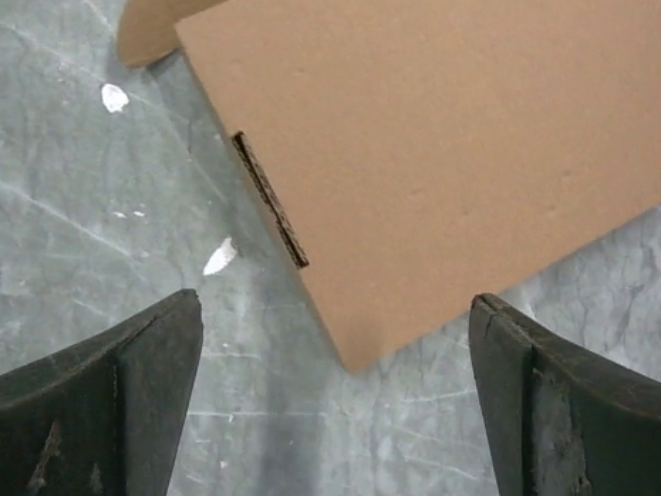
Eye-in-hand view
Depth-wise, of the spot at pixel (351, 424) and the spot at pixel (567, 425), the nearer is the spot at pixel (567, 425).
Between the spot at pixel (350, 115) and the spot at pixel (520, 374), the greater distance from the camera belongs to the spot at pixel (350, 115).
The spot at pixel (60, 374) and the spot at pixel (402, 158) are 13 centimeters apart.
Looking through the camera, the spot at pixel (60, 374) is about 9 centimeters away.
The spot at pixel (567, 425) lies at a distance from the spot at pixel (56, 19) of about 22 centimeters.
In camera coordinates, the spot at pixel (56, 19) has a depth of 21 centimeters.
The vector from the spot at pixel (520, 374) to the spot at pixel (350, 115) has a length of 12 centimeters.
